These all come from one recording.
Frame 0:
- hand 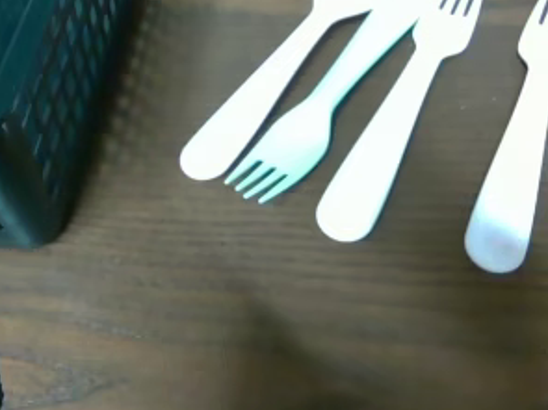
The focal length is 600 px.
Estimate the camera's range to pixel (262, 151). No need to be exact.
Around 10 inches.

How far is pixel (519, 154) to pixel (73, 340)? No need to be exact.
Around 7 inches.

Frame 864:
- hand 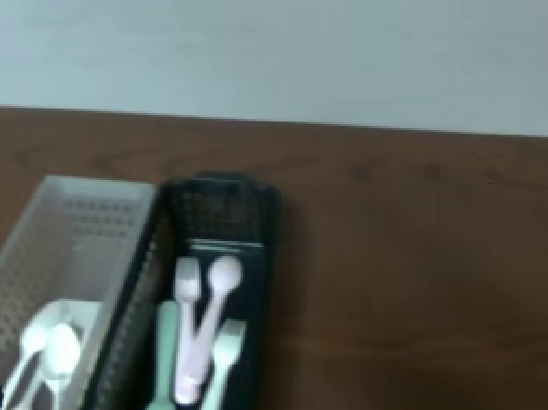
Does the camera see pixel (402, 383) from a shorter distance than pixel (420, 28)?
Yes.

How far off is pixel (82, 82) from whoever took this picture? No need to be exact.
Around 33 inches.

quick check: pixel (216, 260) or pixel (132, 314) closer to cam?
Pixel (132, 314).

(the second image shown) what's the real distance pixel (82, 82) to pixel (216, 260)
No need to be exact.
Around 14 inches.

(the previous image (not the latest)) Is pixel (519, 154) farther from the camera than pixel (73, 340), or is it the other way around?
Pixel (519, 154).

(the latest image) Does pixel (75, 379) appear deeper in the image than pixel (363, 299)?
No.

